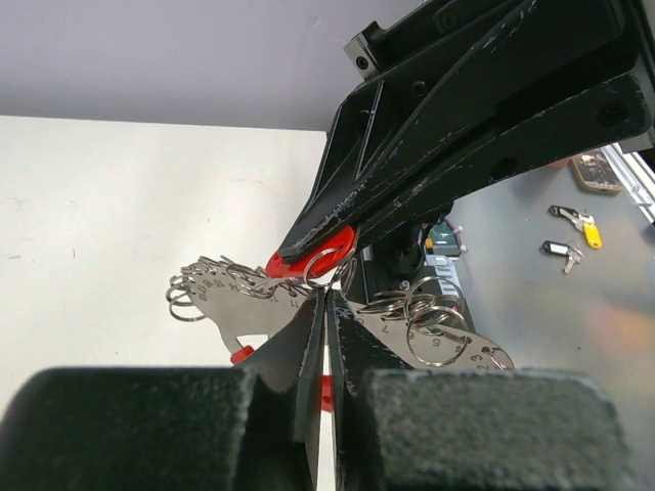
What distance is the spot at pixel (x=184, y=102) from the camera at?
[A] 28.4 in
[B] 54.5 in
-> A
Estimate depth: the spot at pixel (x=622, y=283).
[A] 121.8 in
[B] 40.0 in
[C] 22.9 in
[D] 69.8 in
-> C
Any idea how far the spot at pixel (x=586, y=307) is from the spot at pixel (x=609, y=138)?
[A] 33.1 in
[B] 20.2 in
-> B
